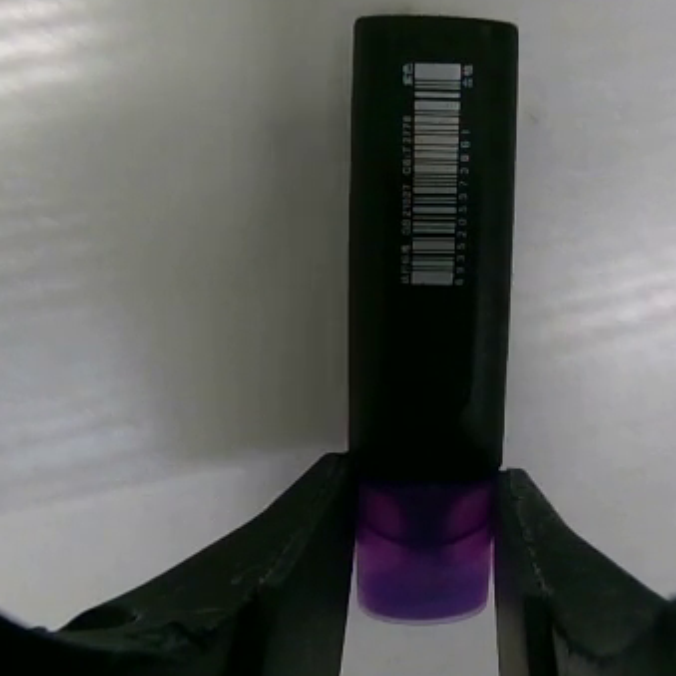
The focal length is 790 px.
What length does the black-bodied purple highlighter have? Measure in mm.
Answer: 101 millimeters
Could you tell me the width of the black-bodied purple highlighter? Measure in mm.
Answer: 25 millimeters
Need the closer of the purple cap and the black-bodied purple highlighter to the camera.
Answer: the black-bodied purple highlighter
